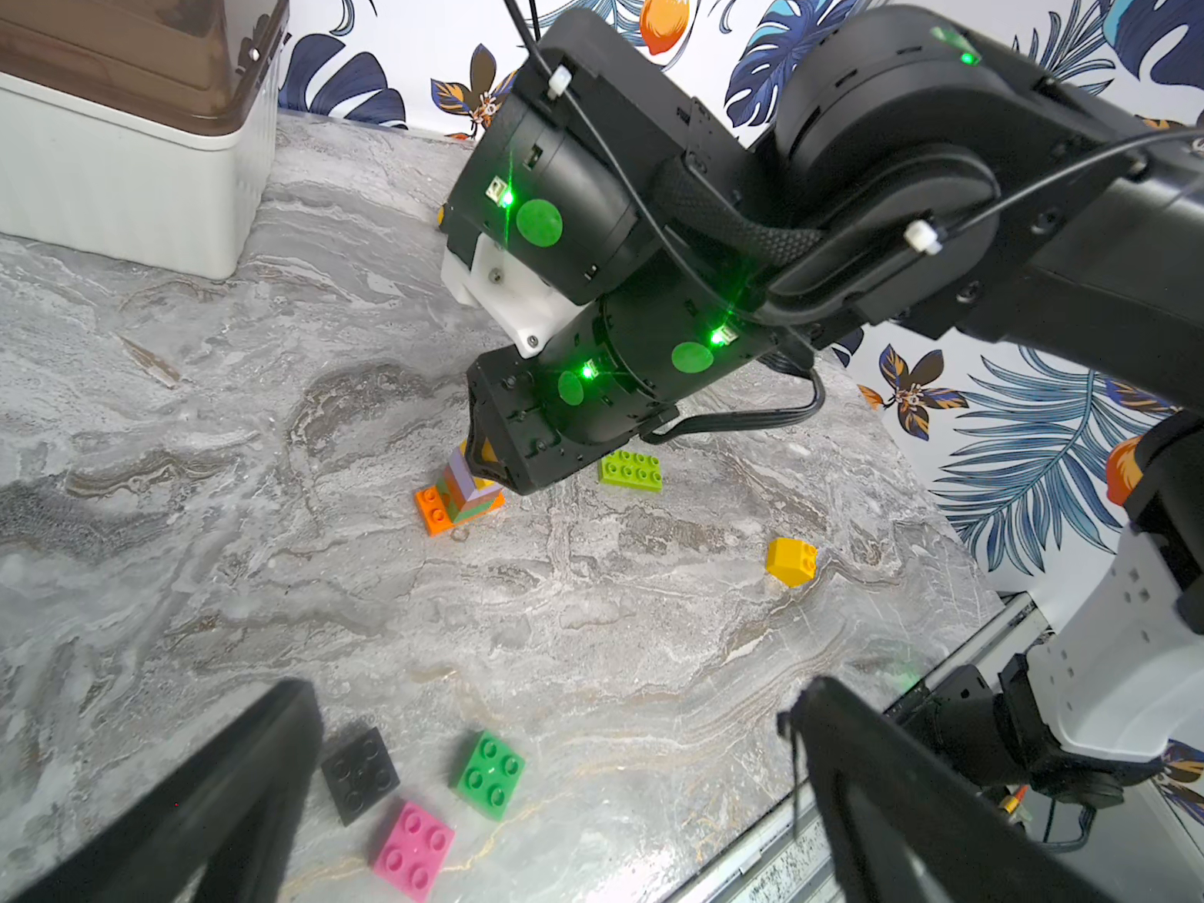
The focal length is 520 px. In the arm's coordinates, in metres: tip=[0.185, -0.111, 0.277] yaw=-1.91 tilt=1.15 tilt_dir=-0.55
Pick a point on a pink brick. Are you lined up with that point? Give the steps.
Pink brick: at (411, 859)
Spot straight below the gripper: (369, 782)
Offset right in the image ≈ 0.029 m
Offset up in the image ≈ -0.031 m
Image right, in the arm's axes = (cos(yaw), sin(yaw)) = (cos(-1.91), sin(-1.91)) = (-0.333, -0.943)
Image up, in the arm's axes = (-sin(yaw), cos(yaw)) = (0.943, -0.333)
Move = offset right · image right + offset up · image up = 0.029 · (-0.333, -0.943) + (-0.031) · (0.943, -0.333) = (-0.039, -0.017) m
Goal = tip + move = (0.185, -0.111) + (-0.039, -0.017) = (0.146, -0.128) m
Distance to move = √((-0.039)² + (-0.017)²) = 0.043 m
Lined up (within 0.02 m)? 0.043 ≥ 0.02, so no
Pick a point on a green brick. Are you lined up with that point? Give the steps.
Green brick: at (493, 770)
Spot straight below the gripper: (369, 782)
Offset right in the image ≈ 0.070 m
Offset up in the image ≈ 0.007 m
Image right, in the arm's axes = (cos(yaw), sin(yaw)) = (cos(-1.91), sin(-1.91)) = (-0.333, -0.943)
Image up, in the arm's axes = (-sin(yaw), cos(yaw)) = (0.943, -0.333)
Move = offset right · image right + offset up · image up = 0.070 · (-0.333, -0.943) + 0.007 · (0.943, -0.333) = (-0.017, -0.068) m
Goal = tip + move = (0.185, -0.111) + (-0.017, -0.068) = (0.168, -0.179) m
Distance to move = √((-0.017)² + (-0.068)²) = 0.070 m
Lined up (within 0.02 m)? 0.070 ≥ 0.02, so no
